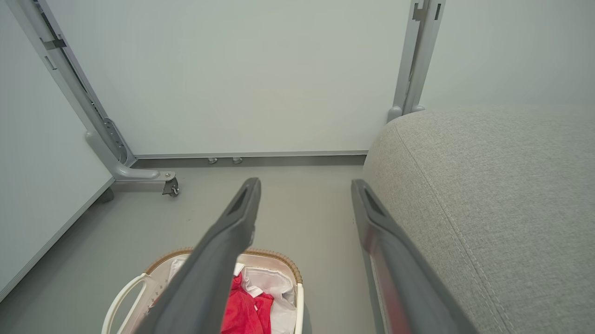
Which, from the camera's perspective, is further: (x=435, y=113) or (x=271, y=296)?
(x=271, y=296)

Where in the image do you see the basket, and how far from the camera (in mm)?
[274, 254], 439 mm

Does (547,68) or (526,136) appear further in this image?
(547,68)

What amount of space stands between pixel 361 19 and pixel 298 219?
0.570 m

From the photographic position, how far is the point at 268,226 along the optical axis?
700mm

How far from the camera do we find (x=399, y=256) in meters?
0.068

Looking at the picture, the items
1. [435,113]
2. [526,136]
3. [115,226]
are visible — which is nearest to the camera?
[526,136]

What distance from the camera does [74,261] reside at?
2.124ft

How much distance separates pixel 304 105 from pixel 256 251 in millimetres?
488

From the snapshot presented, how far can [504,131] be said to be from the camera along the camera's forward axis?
0.321 meters

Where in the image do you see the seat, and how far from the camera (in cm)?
(488, 185), 25.3 cm

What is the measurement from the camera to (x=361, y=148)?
32.09 inches

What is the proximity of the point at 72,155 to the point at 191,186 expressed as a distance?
0.361 meters

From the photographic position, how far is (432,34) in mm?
574

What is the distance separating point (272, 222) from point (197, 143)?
17.03 inches

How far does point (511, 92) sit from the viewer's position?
25.21 inches

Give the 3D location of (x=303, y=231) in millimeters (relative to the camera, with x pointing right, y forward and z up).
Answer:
(16, 675, -139)

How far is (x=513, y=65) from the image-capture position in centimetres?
59.5

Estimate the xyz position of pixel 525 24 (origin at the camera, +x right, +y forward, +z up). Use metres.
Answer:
(0.570, 0.531, 0.400)
